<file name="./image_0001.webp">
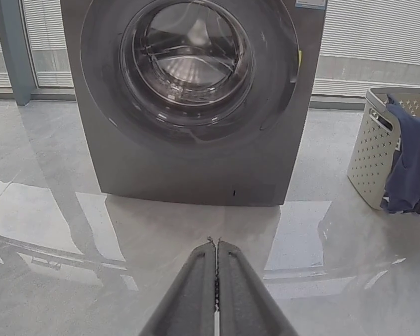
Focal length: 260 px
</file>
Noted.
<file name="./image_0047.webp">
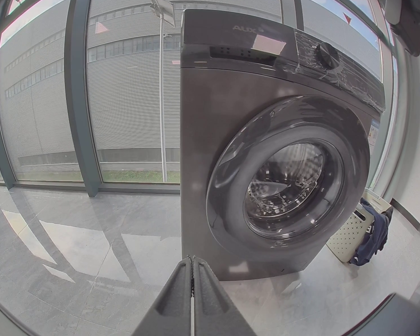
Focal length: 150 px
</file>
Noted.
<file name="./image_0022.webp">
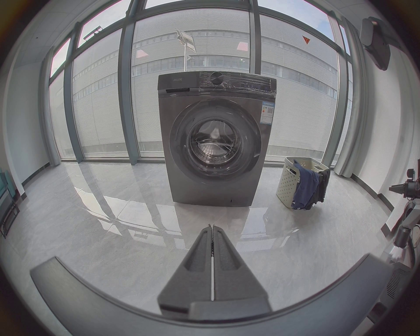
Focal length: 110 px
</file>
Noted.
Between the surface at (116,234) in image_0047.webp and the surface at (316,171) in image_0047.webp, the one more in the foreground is the surface at (316,171) in image_0047.webp.
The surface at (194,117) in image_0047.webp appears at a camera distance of 26.8 centimetres.
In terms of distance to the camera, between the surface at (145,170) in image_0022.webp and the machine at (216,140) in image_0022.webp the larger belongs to the surface at (145,170) in image_0022.webp.
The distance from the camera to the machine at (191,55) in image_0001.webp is 54.1 centimetres.
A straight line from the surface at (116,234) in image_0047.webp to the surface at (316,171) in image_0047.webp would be 94.6 centimetres long.
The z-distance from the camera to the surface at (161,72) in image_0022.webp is 98.0 centimetres.
